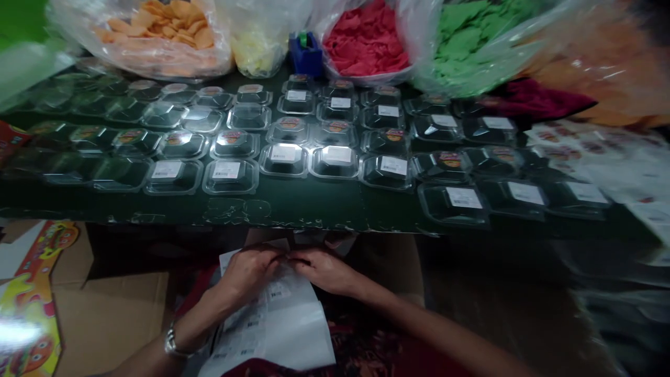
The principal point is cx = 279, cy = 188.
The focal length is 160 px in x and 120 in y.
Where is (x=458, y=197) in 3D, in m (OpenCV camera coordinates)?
(0.251, 0.016, 0.229)

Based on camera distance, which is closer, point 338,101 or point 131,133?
point 131,133

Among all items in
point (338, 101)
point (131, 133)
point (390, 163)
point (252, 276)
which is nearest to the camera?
point (252, 276)

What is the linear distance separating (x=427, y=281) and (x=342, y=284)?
97.6 cm

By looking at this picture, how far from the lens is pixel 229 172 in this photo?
249mm

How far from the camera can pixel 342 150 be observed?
0.871ft

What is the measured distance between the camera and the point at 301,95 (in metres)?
0.341

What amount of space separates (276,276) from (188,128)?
41.6cm

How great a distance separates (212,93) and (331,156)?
312mm

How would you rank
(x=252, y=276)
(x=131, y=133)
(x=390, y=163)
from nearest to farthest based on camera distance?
1. (x=252, y=276)
2. (x=390, y=163)
3. (x=131, y=133)

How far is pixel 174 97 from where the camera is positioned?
14.55 inches

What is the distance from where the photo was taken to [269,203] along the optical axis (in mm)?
249

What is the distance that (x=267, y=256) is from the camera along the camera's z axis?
243 mm

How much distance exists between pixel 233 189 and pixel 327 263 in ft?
0.670

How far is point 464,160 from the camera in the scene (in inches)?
11.36

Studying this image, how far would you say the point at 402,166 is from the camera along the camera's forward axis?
250mm

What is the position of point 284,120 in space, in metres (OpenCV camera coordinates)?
(0.010, -0.165, 0.301)

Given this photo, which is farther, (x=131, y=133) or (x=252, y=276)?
(x=131, y=133)

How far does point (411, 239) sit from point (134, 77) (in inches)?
33.92

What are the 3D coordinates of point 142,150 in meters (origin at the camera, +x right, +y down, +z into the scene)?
(-0.248, -0.091, 0.298)

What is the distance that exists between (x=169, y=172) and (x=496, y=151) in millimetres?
529

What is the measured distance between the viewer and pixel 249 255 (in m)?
0.242

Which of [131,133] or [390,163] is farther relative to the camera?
[131,133]
